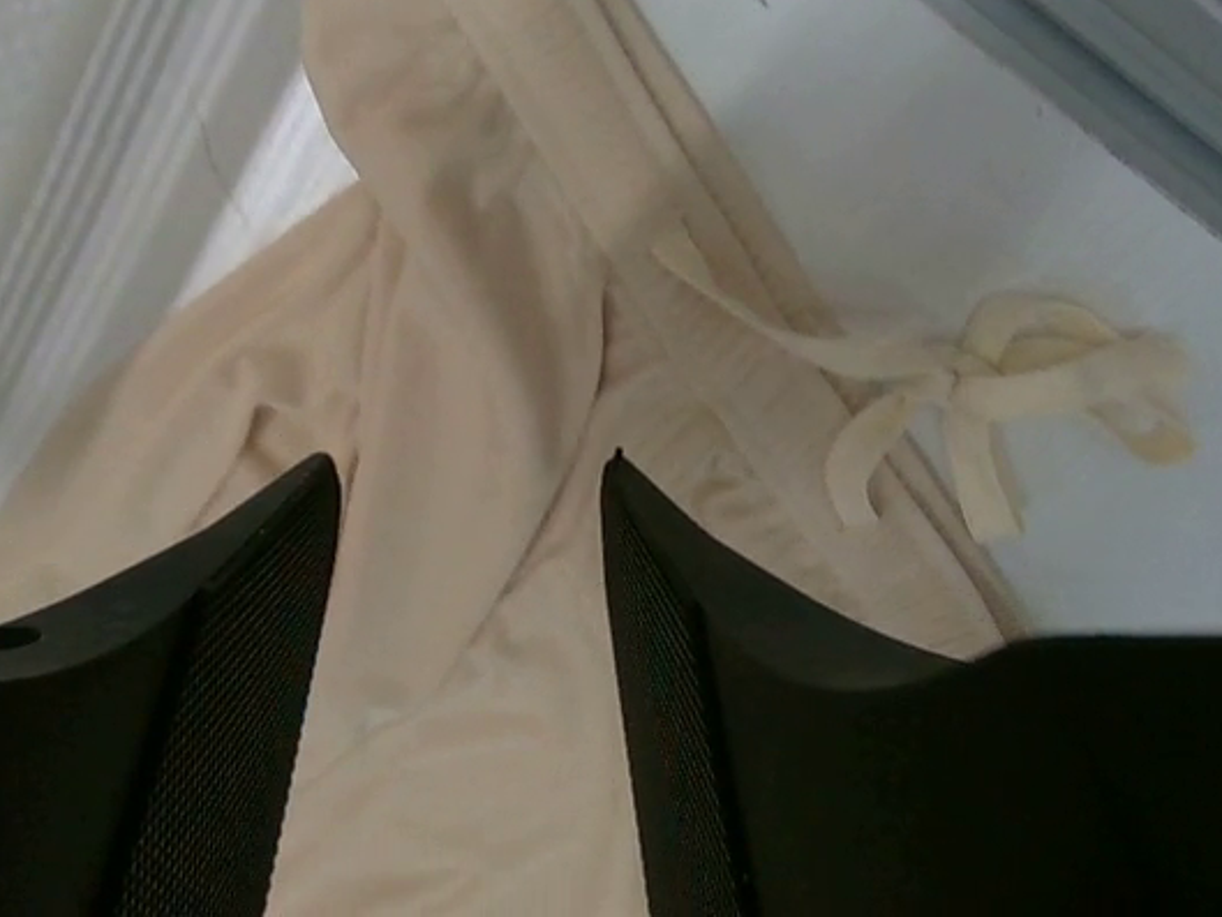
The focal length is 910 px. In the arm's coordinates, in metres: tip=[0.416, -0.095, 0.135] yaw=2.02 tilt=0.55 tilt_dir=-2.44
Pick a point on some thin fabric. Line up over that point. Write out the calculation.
Thin fabric: at (486, 322)
Where the gripper would land: (547, 287)
Gap right in the picture ≈ -0.018 m
Gap up in the picture ≈ -0.011 m
Picture right, in the arm's axes = (cos(yaw), sin(yaw)) = (cos(2.02), sin(2.02)) = (-0.434, 0.901)
Picture up, in the arm's axes = (-sin(yaw), cos(yaw)) = (-0.901, -0.434)
Move = gap right · picture right + gap up · picture up = -0.018 · (-0.434, 0.901) + (-0.011) · (-0.901, -0.434) = (0.018, -0.011) m
Target = tip + move = (0.416, -0.095) + (0.018, -0.011) = (0.434, -0.106) m
Length of the move = √(0.018² + (-0.011)²) = 0.021 m
Lined up before the move (within 0.02 m)? 0.021 ≥ 0.02, so no
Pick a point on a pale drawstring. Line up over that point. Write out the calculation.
Pale drawstring: at (1036, 356)
Where the gripper would land: (547, 287)
Gap right in the picture ≈ 0.139 m
Gap up in the picture ≈ -0.014 m
Picture right, in the arm's axes = (cos(yaw), sin(yaw)) = (cos(2.02), sin(2.02)) = (-0.434, 0.901)
Picture up, in the arm's axes = (-sin(yaw), cos(yaw)) = (-0.901, -0.434)
Move = gap right · picture right + gap up · picture up = 0.139 · (-0.434, 0.901) + (-0.014) · (-0.901, -0.434) = (-0.048, 0.131) m
Target = tip + move = (0.416, -0.095) + (-0.048, 0.131) = (0.368, 0.036) m
Length of the move = √((-0.048)² + 0.131²) = 0.140 m
Lined up before the move (within 0.02 m)? 0.140 ≥ 0.02, so no
